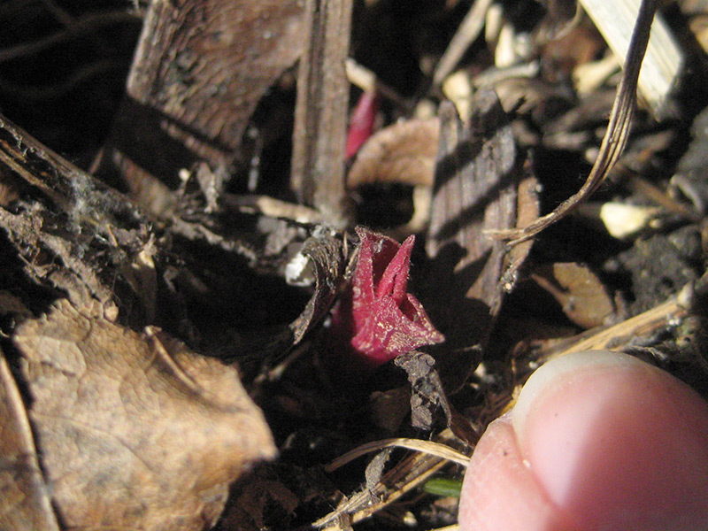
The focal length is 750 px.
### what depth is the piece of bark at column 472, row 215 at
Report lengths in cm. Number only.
6.5

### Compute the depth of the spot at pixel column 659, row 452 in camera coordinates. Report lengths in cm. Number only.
4.7

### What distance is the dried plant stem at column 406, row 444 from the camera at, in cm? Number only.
5.7

